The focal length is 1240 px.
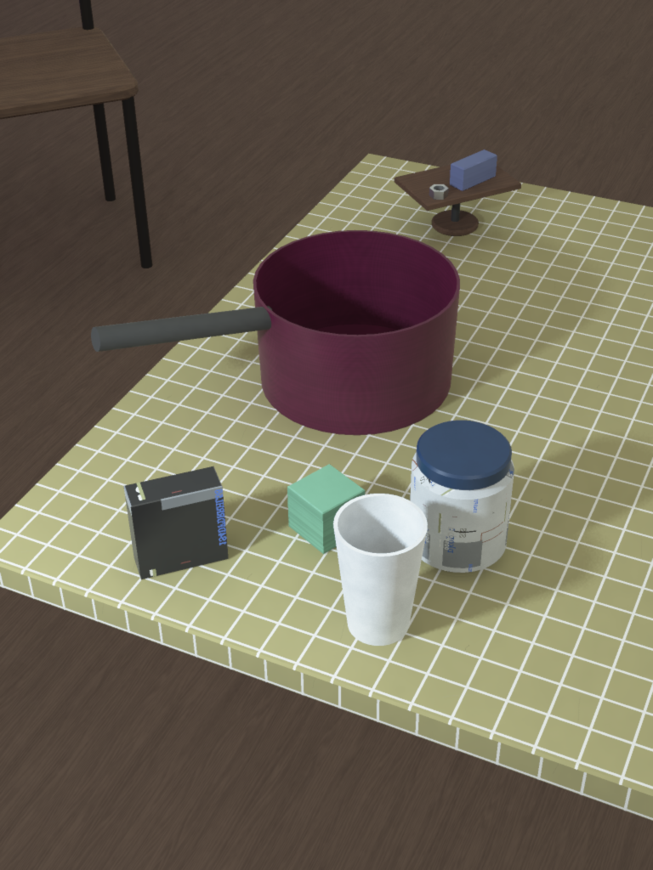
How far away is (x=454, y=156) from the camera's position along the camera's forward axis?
3.48 meters

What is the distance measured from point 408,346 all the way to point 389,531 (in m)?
0.23

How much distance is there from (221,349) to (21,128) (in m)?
2.61

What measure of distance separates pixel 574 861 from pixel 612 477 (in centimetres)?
80.1

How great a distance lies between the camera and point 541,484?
3.708ft

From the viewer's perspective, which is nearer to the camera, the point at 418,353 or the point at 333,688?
the point at 333,688

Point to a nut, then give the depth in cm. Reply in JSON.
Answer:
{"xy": [439, 191], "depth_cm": 143.7}

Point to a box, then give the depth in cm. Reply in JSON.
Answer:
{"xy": [177, 522], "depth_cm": 101.3}

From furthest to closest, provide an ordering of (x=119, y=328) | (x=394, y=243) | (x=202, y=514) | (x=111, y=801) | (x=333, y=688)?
(x=111, y=801), (x=394, y=243), (x=119, y=328), (x=202, y=514), (x=333, y=688)

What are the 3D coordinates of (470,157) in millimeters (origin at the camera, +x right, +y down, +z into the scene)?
(170, -328, 1464)

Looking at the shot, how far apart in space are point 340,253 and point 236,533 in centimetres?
35.6

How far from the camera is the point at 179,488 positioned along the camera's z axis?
1.00 m

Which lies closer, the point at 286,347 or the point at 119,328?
the point at 119,328

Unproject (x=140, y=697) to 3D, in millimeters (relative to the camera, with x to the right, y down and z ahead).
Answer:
(-292, 414, 1951)

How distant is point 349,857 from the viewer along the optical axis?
1722mm

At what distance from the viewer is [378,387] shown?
115.7 cm

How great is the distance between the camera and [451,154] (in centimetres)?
349.5

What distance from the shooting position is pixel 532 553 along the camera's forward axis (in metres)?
1.06

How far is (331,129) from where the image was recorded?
3636mm
